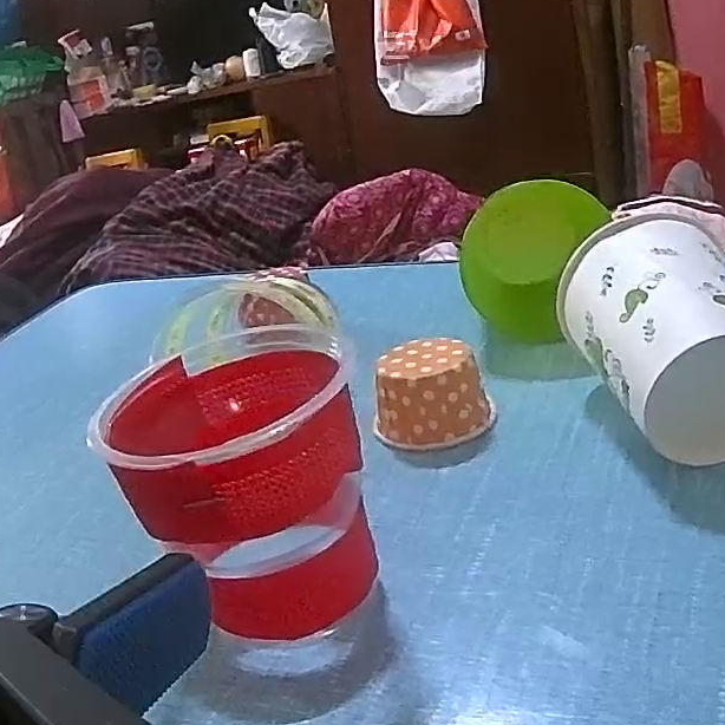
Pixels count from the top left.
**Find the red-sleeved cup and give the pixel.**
[245, 501]

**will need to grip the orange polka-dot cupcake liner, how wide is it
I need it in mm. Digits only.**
41

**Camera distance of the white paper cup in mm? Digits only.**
262

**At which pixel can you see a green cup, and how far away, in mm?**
[528, 259], 378 mm

